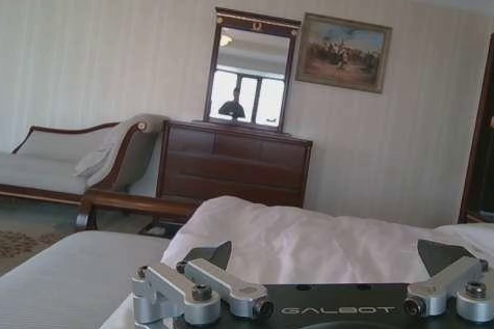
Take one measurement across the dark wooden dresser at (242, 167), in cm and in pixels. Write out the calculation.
Actual span ≈ 113.0 cm
Edge pixels: (161, 158), (306, 175)
Apparent span = √((306 − 161)² + (175 − 158)²) = 146 px
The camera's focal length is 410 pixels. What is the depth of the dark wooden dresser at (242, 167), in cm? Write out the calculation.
Distance from the camera = focal length × actual span ÷ apparent span = 410 × 113.0 ÷ 146 = 317.3 cm
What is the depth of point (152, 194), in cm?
360.9
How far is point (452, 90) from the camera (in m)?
3.868
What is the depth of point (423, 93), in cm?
384.2
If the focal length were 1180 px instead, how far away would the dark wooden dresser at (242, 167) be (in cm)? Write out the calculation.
Distance from the camera = focal length × actual span ÷ apparent span = 1180 × 113.0 ÷ 146 = 913.3 cm
